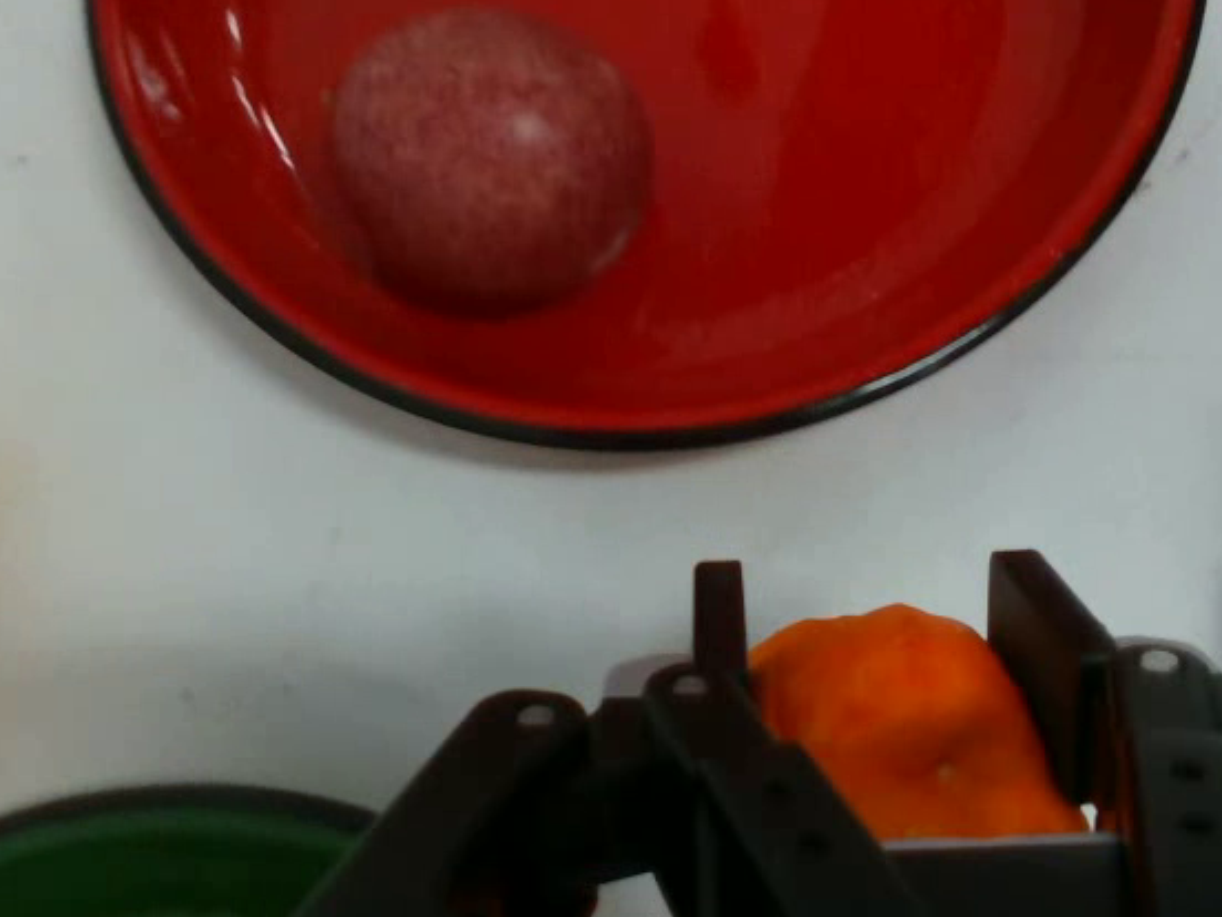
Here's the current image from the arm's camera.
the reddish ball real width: 62 mm
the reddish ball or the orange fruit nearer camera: the orange fruit
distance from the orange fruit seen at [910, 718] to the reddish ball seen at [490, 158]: 135 mm
